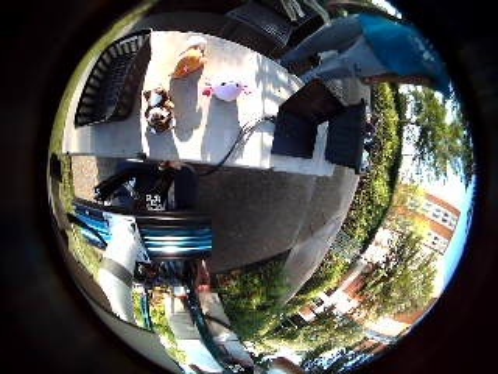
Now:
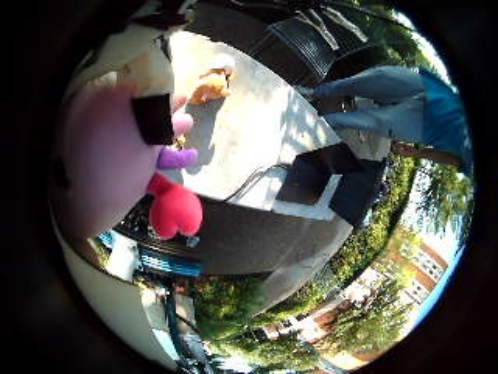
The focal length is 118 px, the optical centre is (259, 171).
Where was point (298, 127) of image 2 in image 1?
[272, 83]
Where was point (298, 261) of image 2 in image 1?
[312, 233]
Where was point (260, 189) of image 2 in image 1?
[253, 145]
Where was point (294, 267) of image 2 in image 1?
[310, 240]
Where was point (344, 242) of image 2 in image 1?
[351, 205]
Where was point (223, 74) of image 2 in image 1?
[198, 49]
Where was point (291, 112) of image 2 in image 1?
[263, 72]
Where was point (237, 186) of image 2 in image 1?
[230, 145]
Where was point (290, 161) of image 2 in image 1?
[274, 113]
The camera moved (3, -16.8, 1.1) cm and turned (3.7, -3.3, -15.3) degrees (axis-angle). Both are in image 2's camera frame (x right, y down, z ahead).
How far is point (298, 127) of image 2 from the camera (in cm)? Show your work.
Same point in image 1: (272, 83)
Lens distortion: too large to triangulate
Depth ≈ 51.5 cm
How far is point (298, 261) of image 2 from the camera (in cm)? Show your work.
Same point in image 1: (312, 233)
Lens distortion: too large to triangulate
Depth ≈ 198.2 cm
